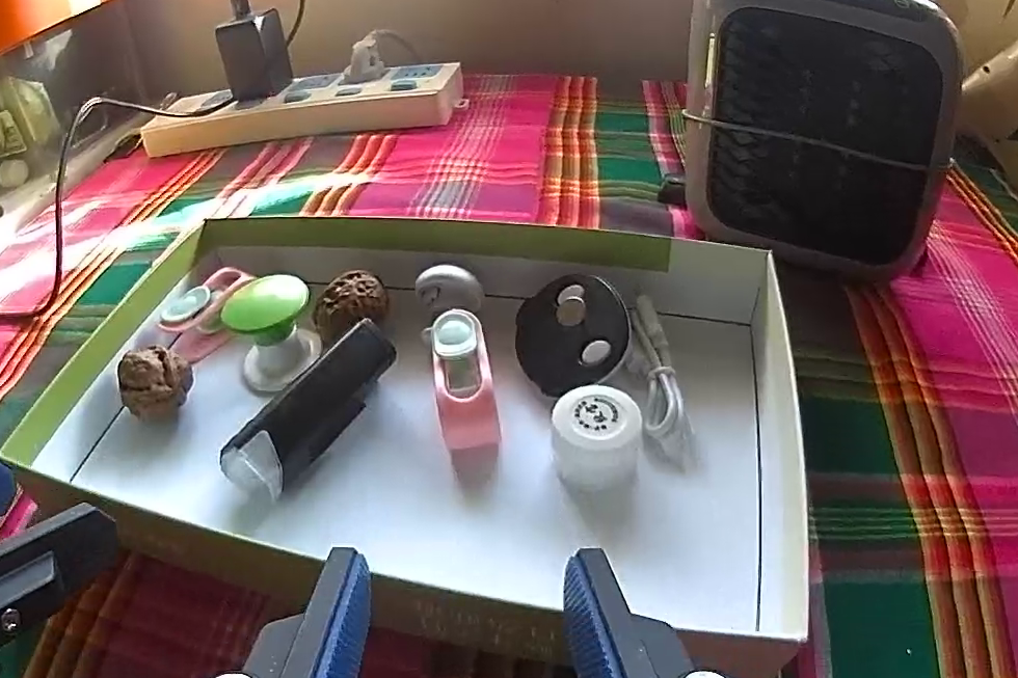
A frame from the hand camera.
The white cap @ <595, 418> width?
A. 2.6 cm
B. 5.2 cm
A.
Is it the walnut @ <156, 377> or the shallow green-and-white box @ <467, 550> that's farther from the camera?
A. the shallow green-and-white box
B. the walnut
B.
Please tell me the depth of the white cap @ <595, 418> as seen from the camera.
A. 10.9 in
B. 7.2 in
B.
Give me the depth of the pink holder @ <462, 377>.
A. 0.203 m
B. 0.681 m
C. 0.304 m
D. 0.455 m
A.
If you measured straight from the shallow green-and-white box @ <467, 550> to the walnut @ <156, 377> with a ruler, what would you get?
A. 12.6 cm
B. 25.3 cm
A.
